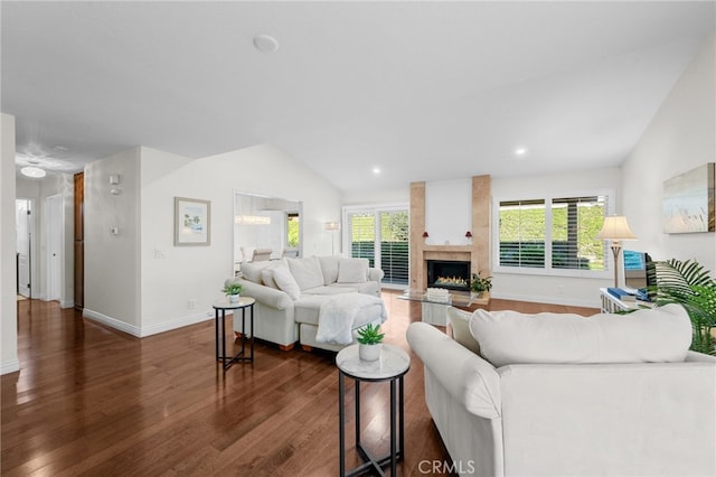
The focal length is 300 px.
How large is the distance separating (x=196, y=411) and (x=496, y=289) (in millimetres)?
5543

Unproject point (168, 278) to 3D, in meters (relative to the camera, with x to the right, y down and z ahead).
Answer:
(-2.56, 0.54, 3.99)

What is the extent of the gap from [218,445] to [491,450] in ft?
5.09

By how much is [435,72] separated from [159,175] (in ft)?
12.0

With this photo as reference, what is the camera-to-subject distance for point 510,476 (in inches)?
43.8

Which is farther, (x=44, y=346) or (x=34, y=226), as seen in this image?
(x=34, y=226)

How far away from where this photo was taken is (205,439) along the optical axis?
5.96 feet

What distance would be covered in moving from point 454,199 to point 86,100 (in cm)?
565

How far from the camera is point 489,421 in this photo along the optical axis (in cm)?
111

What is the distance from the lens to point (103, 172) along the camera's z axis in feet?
13.8

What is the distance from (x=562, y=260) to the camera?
5.44m

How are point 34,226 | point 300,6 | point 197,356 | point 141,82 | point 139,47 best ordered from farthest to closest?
point 34,226, point 197,356, point 141,82, point 139,47, point 300,6

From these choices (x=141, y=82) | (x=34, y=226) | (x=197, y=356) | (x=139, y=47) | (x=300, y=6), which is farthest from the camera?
(x=34, y=226)

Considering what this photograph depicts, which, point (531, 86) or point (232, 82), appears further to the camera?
point (531, 86)

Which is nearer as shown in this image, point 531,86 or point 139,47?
point 139,47

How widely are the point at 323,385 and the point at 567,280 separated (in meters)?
5.07

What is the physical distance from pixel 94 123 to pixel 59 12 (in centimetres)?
175

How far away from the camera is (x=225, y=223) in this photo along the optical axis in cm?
477

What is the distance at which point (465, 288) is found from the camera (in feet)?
19.6

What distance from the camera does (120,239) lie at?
395 centimetres

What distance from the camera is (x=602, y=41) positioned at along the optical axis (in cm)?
189

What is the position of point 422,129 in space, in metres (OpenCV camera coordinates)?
(1.00, -1.69, 4.59)

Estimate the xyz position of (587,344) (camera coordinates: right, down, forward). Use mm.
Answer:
(914, 421, 1177)
